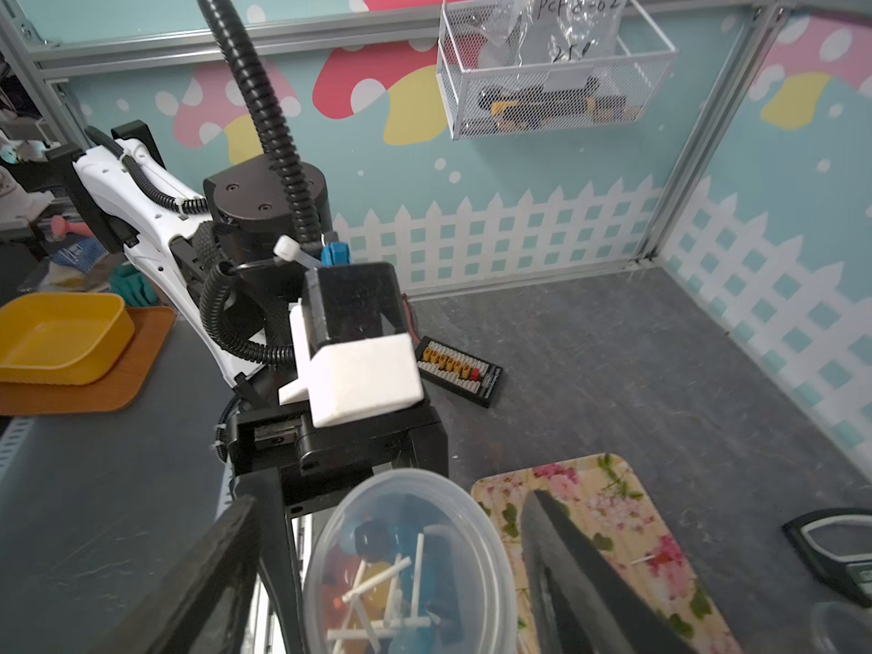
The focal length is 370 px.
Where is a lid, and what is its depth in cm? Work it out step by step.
Location: (410, 564)
Edge pixels: (310, 561), (508, 561)
Apparent size = 508 - 310 = 198 px
Real size ~ 5.4 cm
Distance from the camera = focal length * real size / apparent size = 370 * 5.4 / 198 = 10.1 cm
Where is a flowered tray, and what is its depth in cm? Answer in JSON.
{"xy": [599, 491], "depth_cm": 47.0}
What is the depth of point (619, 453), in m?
0.504
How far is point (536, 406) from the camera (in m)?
0.560
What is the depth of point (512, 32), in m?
0.474
